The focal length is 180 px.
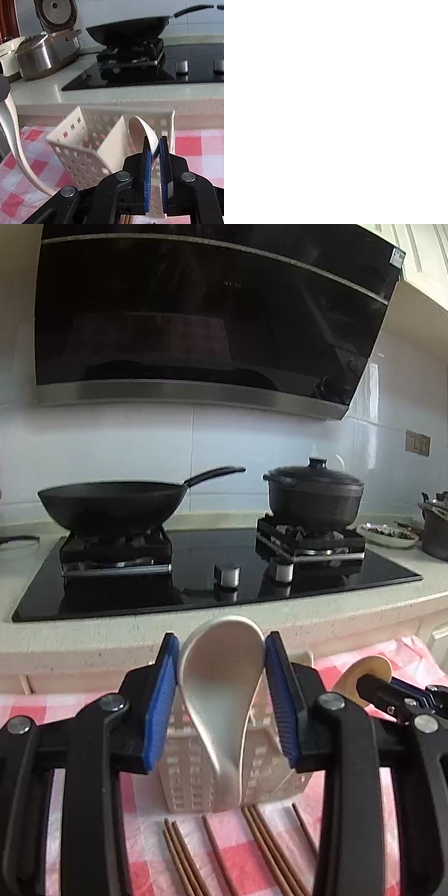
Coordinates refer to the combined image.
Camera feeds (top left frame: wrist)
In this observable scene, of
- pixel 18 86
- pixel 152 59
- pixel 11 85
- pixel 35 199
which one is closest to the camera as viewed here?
pixel 35 199

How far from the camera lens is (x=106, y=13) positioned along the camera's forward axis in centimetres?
86.3

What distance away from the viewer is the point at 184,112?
0.34 metres

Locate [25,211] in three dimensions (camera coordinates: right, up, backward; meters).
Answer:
(-0.191, -0.202, -0.290)

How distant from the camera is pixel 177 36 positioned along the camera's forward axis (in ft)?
2.57

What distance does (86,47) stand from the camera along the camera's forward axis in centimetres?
99.7

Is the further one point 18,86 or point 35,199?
point 18,86

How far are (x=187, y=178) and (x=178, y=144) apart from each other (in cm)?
29.9

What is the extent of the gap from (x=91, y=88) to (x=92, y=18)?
62.8 cm

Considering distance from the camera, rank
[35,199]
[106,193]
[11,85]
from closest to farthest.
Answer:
1. [106,193]
2. [35,199]
3. [11,85]

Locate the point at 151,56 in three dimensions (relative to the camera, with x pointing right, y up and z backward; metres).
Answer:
(0.124, 0.180, -0.537)

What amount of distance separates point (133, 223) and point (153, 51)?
1.575 feet

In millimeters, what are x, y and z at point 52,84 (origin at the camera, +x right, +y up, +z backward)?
(-225, 98, -627)

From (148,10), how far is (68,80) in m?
0.54

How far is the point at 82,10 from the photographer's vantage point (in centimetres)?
89.8

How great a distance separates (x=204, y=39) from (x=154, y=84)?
53.6 cm

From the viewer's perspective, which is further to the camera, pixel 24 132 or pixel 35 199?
pixel 24 132

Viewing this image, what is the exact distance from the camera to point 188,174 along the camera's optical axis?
0.256 ft

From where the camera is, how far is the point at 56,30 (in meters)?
0.94

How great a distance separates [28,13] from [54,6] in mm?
383

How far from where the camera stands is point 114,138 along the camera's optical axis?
22.7 cm

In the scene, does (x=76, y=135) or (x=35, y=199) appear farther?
(x=35, y=199)

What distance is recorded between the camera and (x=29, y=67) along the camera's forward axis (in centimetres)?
72.6
